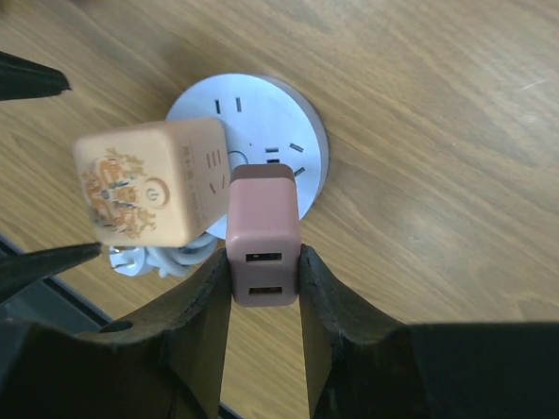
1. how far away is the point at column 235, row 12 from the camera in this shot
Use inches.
8.5
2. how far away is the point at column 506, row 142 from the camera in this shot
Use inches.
7.8
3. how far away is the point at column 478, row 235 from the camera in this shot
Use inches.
8.8
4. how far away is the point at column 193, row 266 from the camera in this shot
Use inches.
11.4
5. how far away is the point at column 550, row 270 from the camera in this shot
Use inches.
8.6
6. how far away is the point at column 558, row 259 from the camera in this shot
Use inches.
8.4
